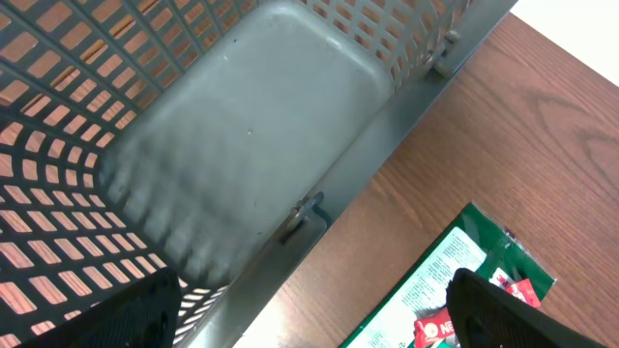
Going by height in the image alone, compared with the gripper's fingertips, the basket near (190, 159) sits higher.
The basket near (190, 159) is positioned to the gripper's left.
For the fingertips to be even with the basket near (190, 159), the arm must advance 31 cm.
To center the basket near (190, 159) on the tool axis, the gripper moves 16 cm left and 9 cm down.
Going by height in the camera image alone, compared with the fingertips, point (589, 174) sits higher.
